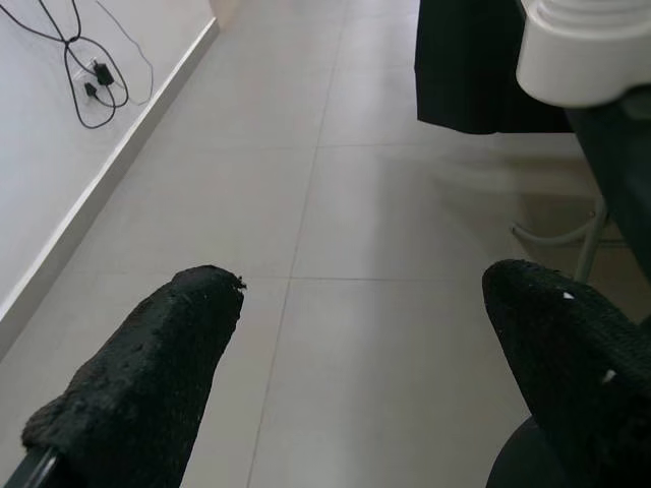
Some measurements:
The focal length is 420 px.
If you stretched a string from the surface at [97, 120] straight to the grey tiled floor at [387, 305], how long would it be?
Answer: ~107.4 cm
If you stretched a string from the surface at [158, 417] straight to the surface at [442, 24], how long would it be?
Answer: ~93.6 cm
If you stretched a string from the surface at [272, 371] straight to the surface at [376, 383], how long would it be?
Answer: ~22.7 cm
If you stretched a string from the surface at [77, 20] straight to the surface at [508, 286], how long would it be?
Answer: ~150.4 cm
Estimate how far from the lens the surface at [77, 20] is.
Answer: I'd say 120.3 cm.
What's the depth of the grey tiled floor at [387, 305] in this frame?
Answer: Approximately 96.7 cm.
